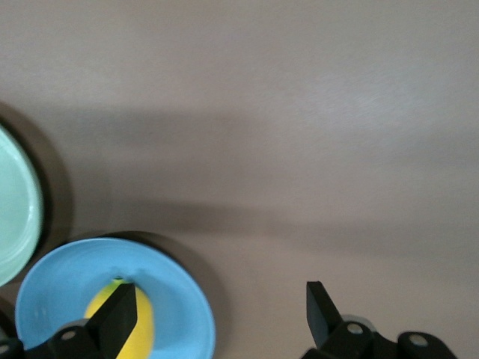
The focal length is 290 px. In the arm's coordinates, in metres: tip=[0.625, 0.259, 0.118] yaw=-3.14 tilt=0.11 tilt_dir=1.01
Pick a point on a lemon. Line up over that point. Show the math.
Lemon: at (138, 345)
Spot straight below the gripper: (236, 216)
Offset right in the picture ≈ -0.087 m
Offset up in the picture ≈ -0.110 m
Picture right, in the arm's axes = (cos(yaw), sin(yaw)) = (cos(-3.14), sin(-3.14)) = (-1.000, -0.002)
Picture up, in the arm's axes = (-sin(yaw), cos(yaw)) = (0.002, -1.000)
Move = offset right × picture right + offset up × picture up = -0.087 × (-1.000, -0.002) + (-0.110) × (0.002, -1.000) = (0.087, 0.110) m
Goal = tip + move = (0.625, 0.259) + (0.087, 0.110) = (0.712, 0.369) m
Distance to move = √(0.087² + 0.110²) = 0.140 m
Lined up to begin with (within 0.02 m)? 0.140 ≥ 0.02, so no
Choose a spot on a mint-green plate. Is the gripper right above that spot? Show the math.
Mint-green plate: at (20, 191)
Spot straight below the gripper: (236, 216)
Offset right in the picture ≈ -0.204 m
Offset up in the picture ≈ 0.027 m
Picture right, in the arm's axes = (cos(yaw), sin(yaw)) = (cos(-3.14), sin(-3.14)) = (-1.000, -0.002)
Picture up, in the arm's axes = (-sin(yaw), cos(yaw)) = (0.002, -1.000)
Move = offset right × picture right + offset up × picture up = -0.204 × (-1.000, -0.002) + 0.027 × (0.002, -1.000) = (0.204, -0.027) m
Goal = tip + move = (0.625, 0.259) + (0.204, -0.027) = (0.829, 0.232) m
Distance to move = √(0.204² + (-0.027)²) = 0.206 m
Lined up (within 0.02 m)? 0.206 ≥ 0.02, so no
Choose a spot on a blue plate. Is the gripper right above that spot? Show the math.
Blue plate: at (58, 288)
Spot straight below the gripper: (236, 216)
Offset right in the picture ≈ -0.182 m
Offset up in the picture ≈ -0.075 m
Picture right, in the arm's axes = (cos(yaw), sin(yaw)) = (cos(-3.14), sin(-3.14)) = (-1.000, -0.002)
Picture up, in the arm's axes = (-sin(yaw), cos(yaw)) = (0.002, -1.000)
Move = offset right × picture right + offset up × picture up = -0.182 × (-1.000, -0.002) + (-0.075) × (0.002, -1.000) = (0.182, 0.075) m
Goal = tip + move = (0.625, 0.259) + (0.182, 0.075) = (0.807, 0.334) m
Distance to move = √(0.182² + 0.075²) = 0.197 m
Lined up (within 0.02 m)? 0.197 ≥ 0.02, so no
